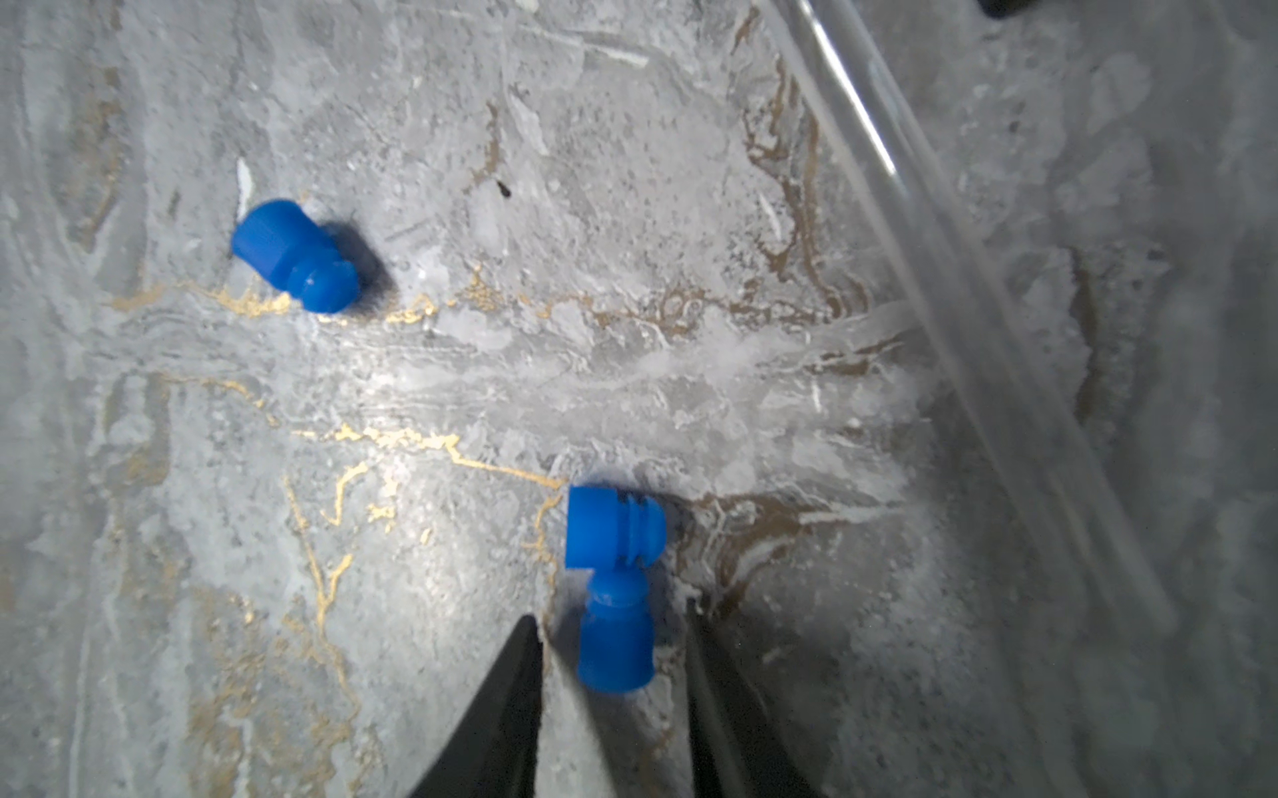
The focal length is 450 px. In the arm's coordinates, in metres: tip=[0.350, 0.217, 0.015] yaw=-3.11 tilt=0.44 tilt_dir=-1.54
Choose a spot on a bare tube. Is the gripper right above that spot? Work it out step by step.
Bare tube: at (1040, 453)
Going straight down, the gripper lands at: (622, 646)
Offset right in the picture ≈ 0.092 m
Offset up in the picture ≈ 0.039 m
Picture right, in the arm's axes = (cos(yaw), sin(yaw)) = (cos(-3.11), sin(-3.11)) = (-1.000, -0.032)
Picture up, in the arm's axes = (-sin(yaw), cos(yaw)) = (0.032, -1.000)
Move = offset right · picture right + offset up · picture up = 0.092 · (-1.000, -0.032) + 0.039 · (0.032, -1.000) = (-0.091, -0.042) m
New position = tip + move = (0.350, 0.217) + (-0.091, -0.042) = (0.259, 0.175) m
Distance to move = √((-0.091)² + (-0.042)²) = 0.100 m
Lined up (within 0.02 m)? 0.100 ≥ 0.02, so no
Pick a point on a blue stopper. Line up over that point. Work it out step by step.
Blue stopper: at (281, 242)
Going straight down, the gripper lands at: (622, 646)
Offset right in the picture ≈ -0.070 m
Offset up in the picture ≈ 0.078 m
Picture right, in the arm's axes = (cos(yaw), sin(yaw)) = (cos(-3.11), sin(-3.11)) = (-1.000, -0.032)
Picture up, in the arm's axes = (-sin(yaw), cos(yaw)) = (0.032, -1.000)
Move = offset right · picture right + offset up · picture up = -0.070 · (-1.000, -0.032) + 0.078 · (0.032, -1.000) = (0.072, -0.076) m
New position = tip + move = (0.350, 0.217) + (0.072, -0.076) = (0.422, 0.141) m
Distance to move = √(0.072² + (-0.076)²) = 0.105 m
Lined up already (within 0.02 m)? 0.105 ≥ 0.02, so no
